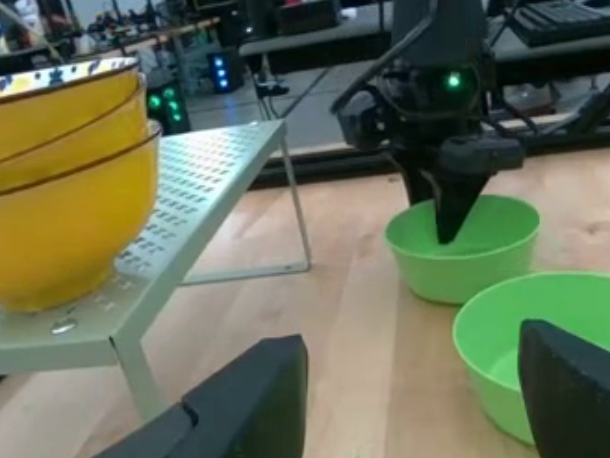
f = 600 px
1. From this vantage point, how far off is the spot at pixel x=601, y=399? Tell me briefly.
I'd say 7 centimetres.
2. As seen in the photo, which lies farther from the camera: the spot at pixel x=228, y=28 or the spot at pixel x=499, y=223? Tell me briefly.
The farther one is the spot at pixel x=228, y=28.
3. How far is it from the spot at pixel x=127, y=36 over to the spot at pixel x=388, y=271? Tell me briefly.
About 438 centimetres apart.
